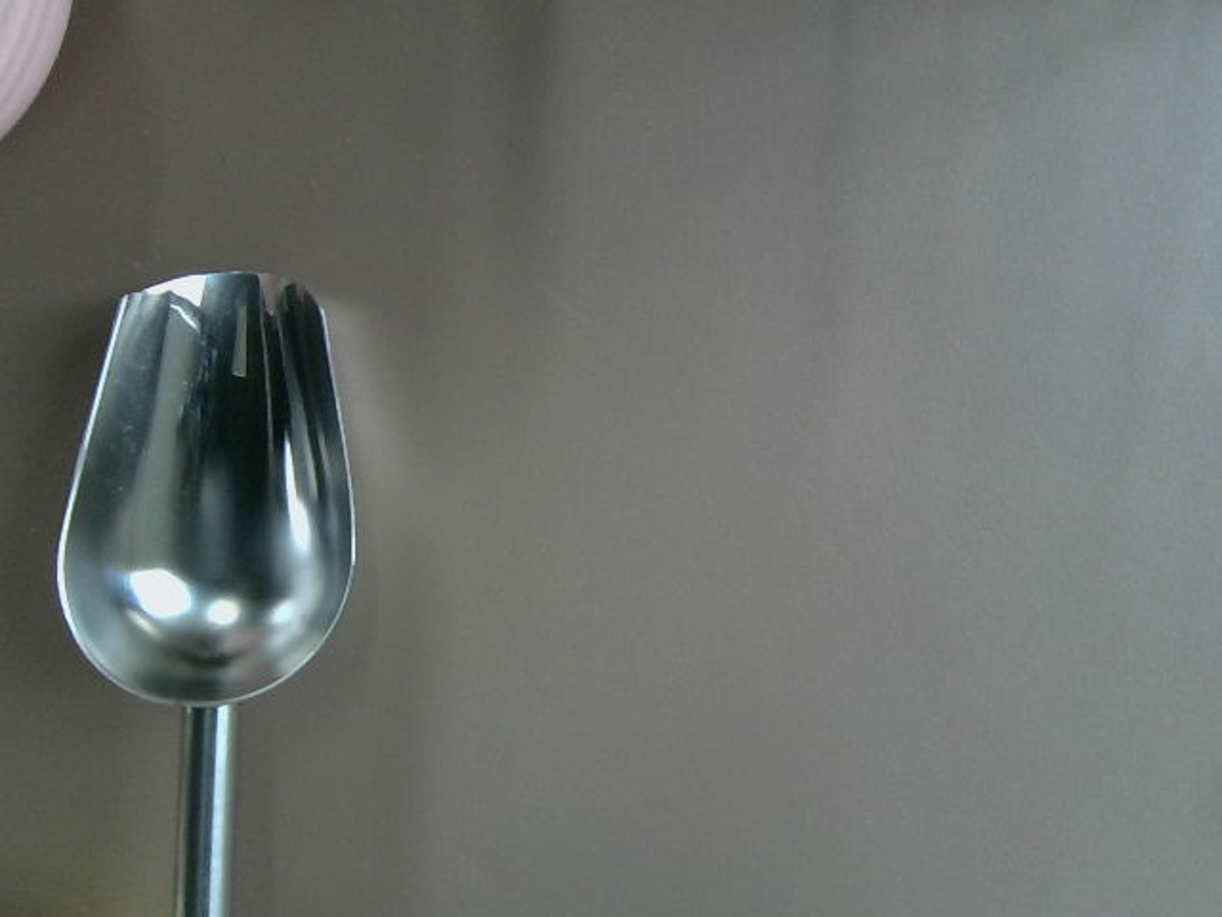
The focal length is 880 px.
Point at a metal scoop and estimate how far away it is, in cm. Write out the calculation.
Pixel: (205, 543)
Endpoints: (62, 595), (344, 595)
Span in pixels = 344 - 62 = 282 px
Actual span ~ 9.2 cm
Depth = focal length * actual span / span in pixels = 880 * 9.2 / 282 = 28.7 cm
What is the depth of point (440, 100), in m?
0.317
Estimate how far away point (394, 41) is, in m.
0.314
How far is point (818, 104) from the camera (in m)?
0.322
